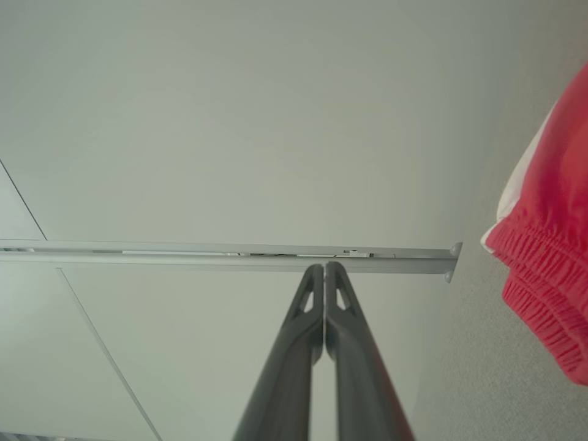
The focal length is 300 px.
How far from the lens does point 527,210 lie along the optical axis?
130 millimetres

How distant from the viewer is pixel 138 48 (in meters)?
0.530

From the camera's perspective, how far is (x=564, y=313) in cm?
12.2

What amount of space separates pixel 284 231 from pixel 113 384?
798 millimetres

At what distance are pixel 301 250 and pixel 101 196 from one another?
1.446 ft

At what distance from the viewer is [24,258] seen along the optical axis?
0.759 metres

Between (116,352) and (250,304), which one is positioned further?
(116,352)

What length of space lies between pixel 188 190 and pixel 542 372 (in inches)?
24.48

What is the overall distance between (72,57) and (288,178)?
1.423 feet

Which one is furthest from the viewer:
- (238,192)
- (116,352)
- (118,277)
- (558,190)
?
(116,352)

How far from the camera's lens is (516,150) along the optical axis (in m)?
0.272

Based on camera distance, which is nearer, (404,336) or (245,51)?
(245,51)

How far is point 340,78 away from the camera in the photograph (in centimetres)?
52.3

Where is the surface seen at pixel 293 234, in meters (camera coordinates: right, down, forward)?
(-0.002, 0.032, 0.672)

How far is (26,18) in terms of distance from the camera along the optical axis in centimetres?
50.9

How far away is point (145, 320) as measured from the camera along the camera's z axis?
2.699ft

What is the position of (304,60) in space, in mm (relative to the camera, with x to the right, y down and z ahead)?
(18, -277, 517)

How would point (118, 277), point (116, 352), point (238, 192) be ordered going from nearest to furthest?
point (238, 192) < point (118, 277) < point (116, 352)

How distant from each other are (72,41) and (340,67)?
46.5 centimetres

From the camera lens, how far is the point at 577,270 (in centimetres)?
10.8

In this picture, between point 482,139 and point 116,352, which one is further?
point 116,352

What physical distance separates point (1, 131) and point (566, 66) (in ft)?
2.908

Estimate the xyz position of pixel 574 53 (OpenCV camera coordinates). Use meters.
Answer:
(0.207, -0.125, 0.197)
